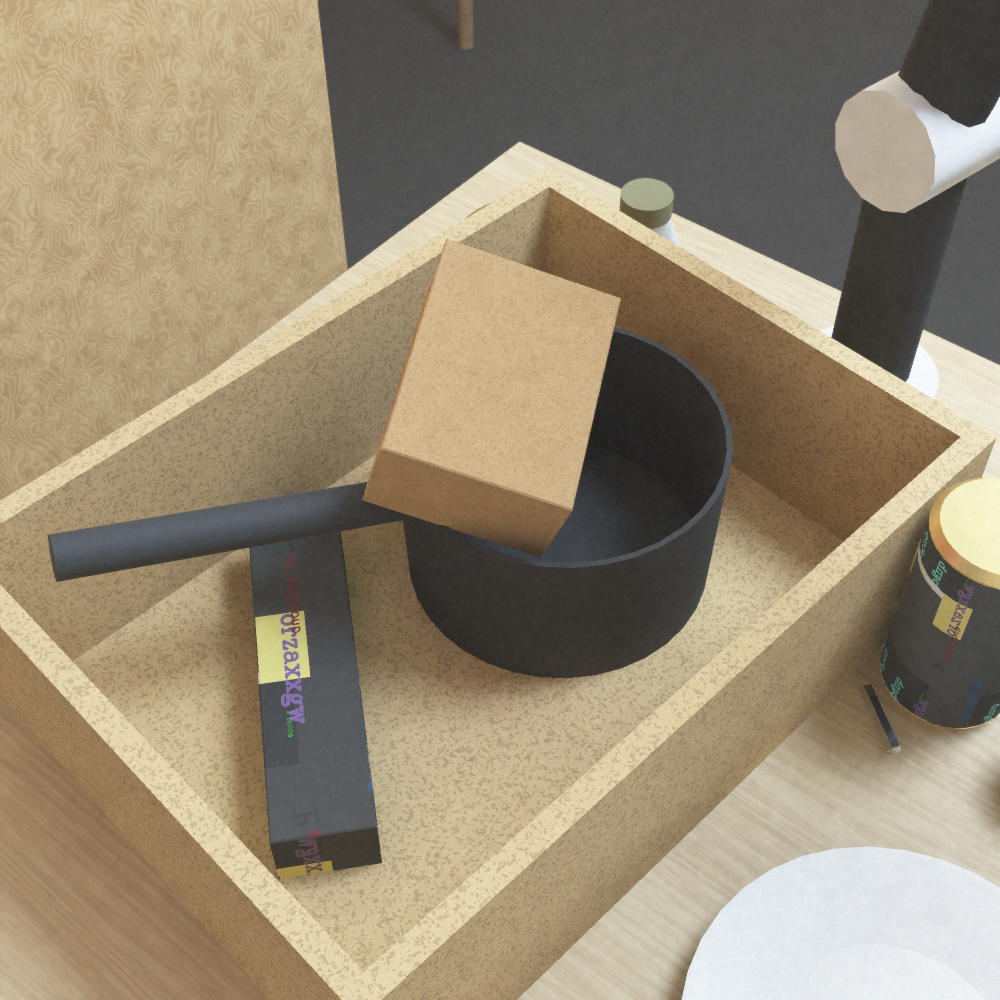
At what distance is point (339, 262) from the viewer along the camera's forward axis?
51.16 inches

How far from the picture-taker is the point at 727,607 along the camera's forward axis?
75.9cm

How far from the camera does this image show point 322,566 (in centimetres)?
73.3

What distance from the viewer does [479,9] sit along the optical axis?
8.364 ft

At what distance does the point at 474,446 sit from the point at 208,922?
0.243m

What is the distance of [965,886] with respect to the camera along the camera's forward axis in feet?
2.093

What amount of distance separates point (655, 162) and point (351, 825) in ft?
5.824

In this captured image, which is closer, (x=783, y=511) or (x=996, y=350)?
(x=783, y=511)

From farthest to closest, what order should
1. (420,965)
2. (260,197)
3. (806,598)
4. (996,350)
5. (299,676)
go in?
(996,350), (260,197), (299,676), (806,598), (420,965)

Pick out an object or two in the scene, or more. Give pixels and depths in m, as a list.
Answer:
- box (311,710): 0.676 m

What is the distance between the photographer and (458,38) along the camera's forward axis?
8.057ft

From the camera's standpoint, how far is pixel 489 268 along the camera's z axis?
2.225 ft

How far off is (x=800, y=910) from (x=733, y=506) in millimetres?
247

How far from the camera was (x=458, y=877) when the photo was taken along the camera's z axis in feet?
2.160

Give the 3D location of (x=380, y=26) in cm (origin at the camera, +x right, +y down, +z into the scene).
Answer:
(-21.2, -83.8, 251.4)

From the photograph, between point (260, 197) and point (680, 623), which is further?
point (260, 197)

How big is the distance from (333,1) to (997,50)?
6.950ft

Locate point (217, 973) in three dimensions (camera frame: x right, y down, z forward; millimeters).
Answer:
(-126, 211, 632)
